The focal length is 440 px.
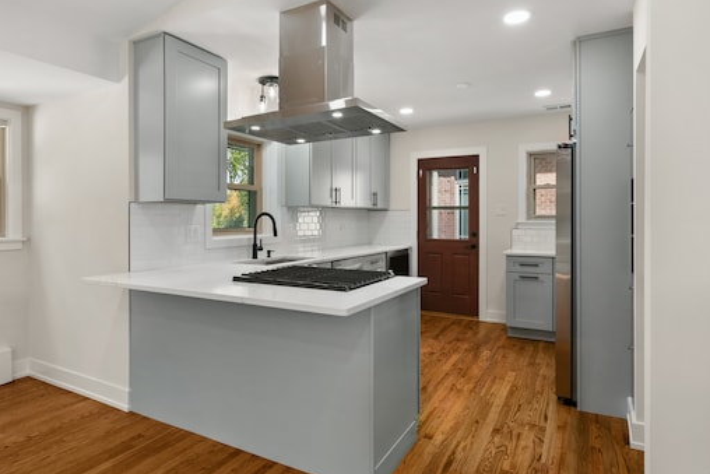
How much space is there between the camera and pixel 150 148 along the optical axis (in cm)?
271

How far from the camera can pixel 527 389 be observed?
10.2 feet

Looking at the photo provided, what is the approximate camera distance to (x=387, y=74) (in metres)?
3.46

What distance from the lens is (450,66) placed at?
3.26 m

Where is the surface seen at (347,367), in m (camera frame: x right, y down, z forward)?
(-0.03, 0.59, 1.99)

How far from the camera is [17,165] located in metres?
3.35

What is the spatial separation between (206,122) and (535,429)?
2.81m

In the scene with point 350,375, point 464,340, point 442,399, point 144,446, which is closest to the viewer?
point 350,375

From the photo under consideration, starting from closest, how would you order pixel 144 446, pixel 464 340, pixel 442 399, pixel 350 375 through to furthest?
pixel 350 375, pixel 144 446, pixel 442 399, pixel 464 340

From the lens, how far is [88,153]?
9.82 ft

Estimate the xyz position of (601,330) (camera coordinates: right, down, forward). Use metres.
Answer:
(1.51, 0.57, 2.68)

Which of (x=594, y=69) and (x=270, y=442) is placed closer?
(x=270, y=442)

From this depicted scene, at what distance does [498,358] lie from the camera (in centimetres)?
382

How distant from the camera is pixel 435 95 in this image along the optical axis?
4046mm

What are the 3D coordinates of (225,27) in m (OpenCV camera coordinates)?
(-0.77, -1.26, 2.59)

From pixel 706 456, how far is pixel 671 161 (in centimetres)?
93

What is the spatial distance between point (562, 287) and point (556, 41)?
1582 millimetres

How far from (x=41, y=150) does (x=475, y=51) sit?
329 centimetres

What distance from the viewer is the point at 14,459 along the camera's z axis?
224 centimetres

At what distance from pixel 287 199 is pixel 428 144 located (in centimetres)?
221

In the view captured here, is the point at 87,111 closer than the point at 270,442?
No

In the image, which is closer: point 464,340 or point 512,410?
point 512,410

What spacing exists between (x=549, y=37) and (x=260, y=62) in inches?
76.9
